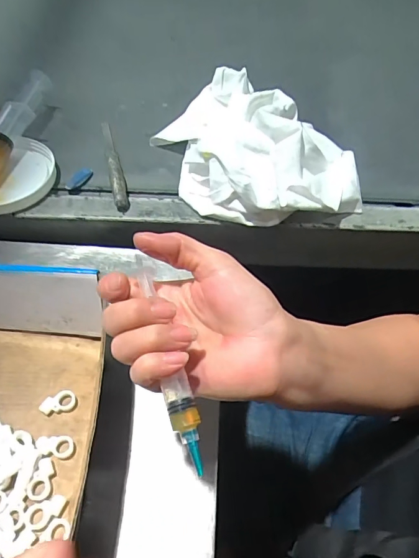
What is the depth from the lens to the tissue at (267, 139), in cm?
50.6
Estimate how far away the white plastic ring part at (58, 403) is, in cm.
36.6
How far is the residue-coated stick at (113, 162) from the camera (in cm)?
52.0
